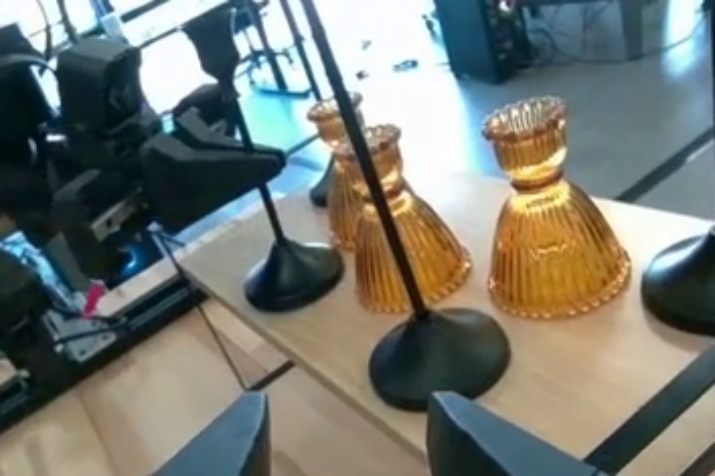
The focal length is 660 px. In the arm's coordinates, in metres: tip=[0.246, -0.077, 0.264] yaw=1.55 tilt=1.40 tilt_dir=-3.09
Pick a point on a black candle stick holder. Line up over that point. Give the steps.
Black candle stick holder: at (446, 351)
Spot straight below the gripper: below the image
Error right in the image: about 0.012 m
Error up in the image: about 0.169 m
Image right, in the arm's axes = (cos(yaw), sin(yaw)) = (cos(1.55), sin(1.55)) = (0.021, 1.000)
Image up, in the arm's axes = (-sin(yaw), cos(yaw)) = (-1.000, 0.021)
Move = error right * image right + error up * image up = 0.012 * (0.021, 1.000) + 0.169 * (-1.000, 0.021) = (-0.169, 0.016) m
Goal = tip + move = (0.246, -0.077) + (-0.169, 0.016) = (0.077, -0.061) m
Length of the move = sqrt((-0.169)^2 + 0.016^2) = 0.170 m
Lined up already (within 0.02 m)? 0.170 >= 0.02, so no
